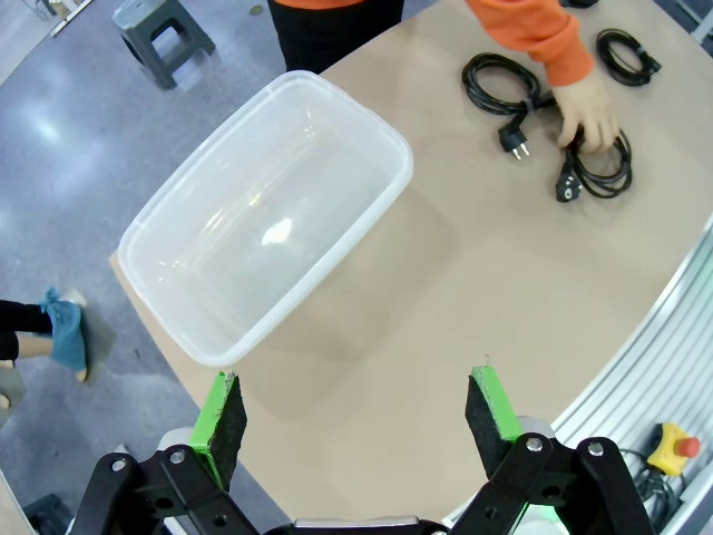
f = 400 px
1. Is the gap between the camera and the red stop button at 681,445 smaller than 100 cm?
yes
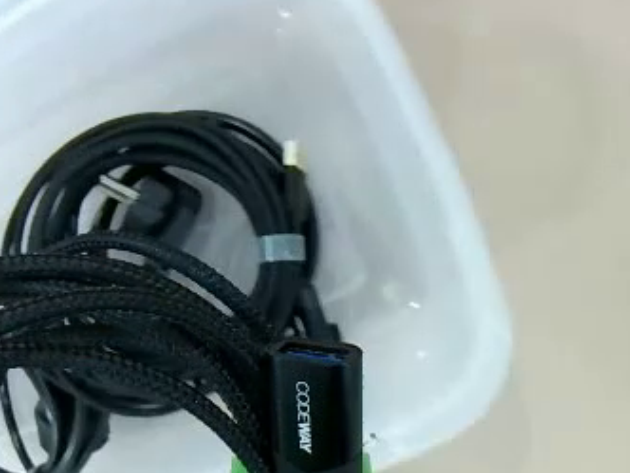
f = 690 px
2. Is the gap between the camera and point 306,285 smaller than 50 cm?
yes
